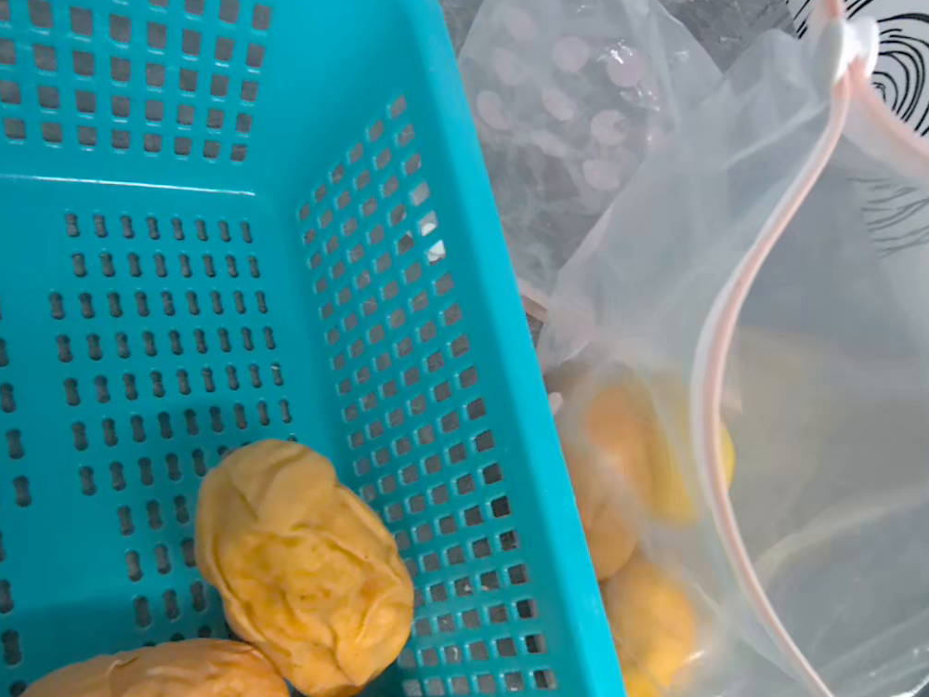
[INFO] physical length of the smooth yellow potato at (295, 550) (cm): 9
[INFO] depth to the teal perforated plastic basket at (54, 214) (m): 0.23
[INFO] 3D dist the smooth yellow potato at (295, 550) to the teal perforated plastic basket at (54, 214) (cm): 15
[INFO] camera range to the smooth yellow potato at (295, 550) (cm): 20
